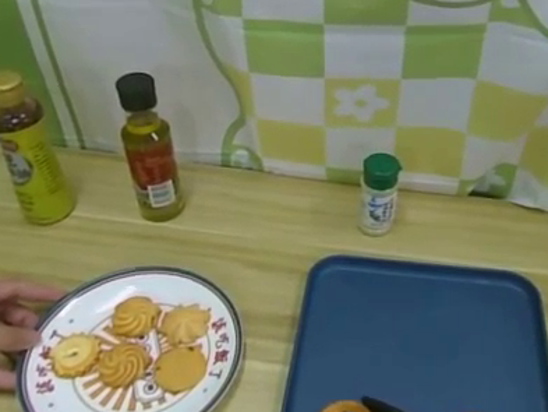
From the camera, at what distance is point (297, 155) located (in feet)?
2.42

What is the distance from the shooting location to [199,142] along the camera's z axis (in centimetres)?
78.1

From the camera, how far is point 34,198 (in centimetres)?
71.1

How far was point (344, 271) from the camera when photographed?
66.6 cm

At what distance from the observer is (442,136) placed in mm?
670

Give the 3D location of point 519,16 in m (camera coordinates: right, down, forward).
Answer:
(0.212, -0.179, 0.542)

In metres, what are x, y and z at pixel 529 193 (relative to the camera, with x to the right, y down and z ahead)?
(0.279, -0.013, 0.716)

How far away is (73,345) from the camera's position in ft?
2.08

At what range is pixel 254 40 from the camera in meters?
0.60

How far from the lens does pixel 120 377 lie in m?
0.61

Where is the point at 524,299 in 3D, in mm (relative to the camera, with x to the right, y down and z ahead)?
(234, 97, 630)

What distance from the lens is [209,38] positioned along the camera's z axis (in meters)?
0.62
